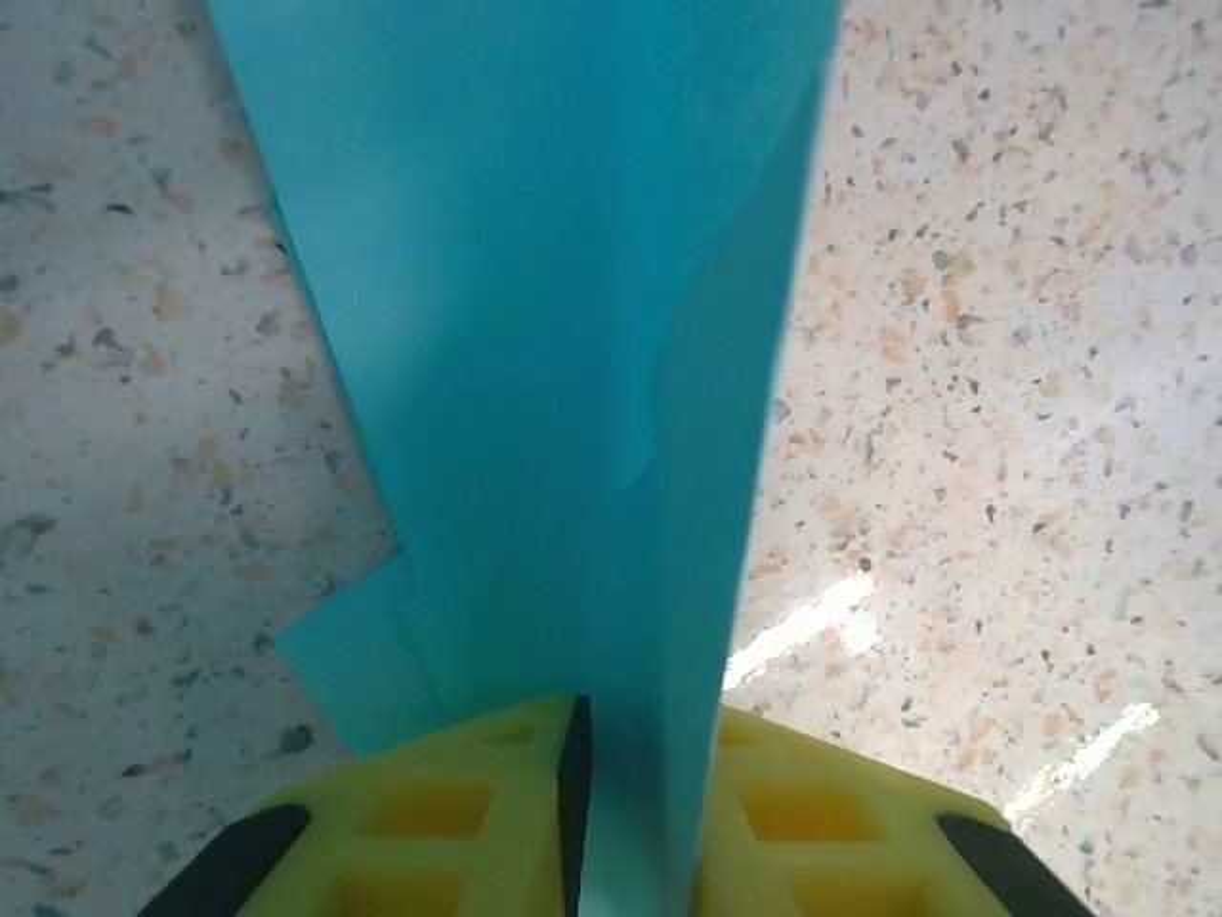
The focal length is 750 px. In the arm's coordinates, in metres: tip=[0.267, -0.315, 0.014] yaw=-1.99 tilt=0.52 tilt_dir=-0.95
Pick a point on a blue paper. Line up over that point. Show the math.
Blue paper: pixel (541, 195)
Where the gripper would land: (620, 730)
Offset right in the image ≈ -0.009 m
Offset up in the image ≈ 0.066 m
Image right, in the arm's axes = (cos(yaw), sin(yaw)) = (cos(-1.99), sin(-1.99)) = (-0.407, -0.913)
Image up, in the arm's axes = (-sin(yaw), cos(yaw)) = (0.913, -0.407)
Move = offset right * image right + offset up * image up = -0.009 * (-0.407, -0.913) + 0.066 * (0.913, -0.407) = (0.064, -0.019) m
New position = tip + move = (0.267, -0.315) + (0.064, -0.019) = (0.331, -0.334) m
Length of the move = sqrt(0.064^2 + (-0.019)^2) = 0.067 m
Lined up to begin with (within 0.02 m)? 0.067 >= 0.02, so no
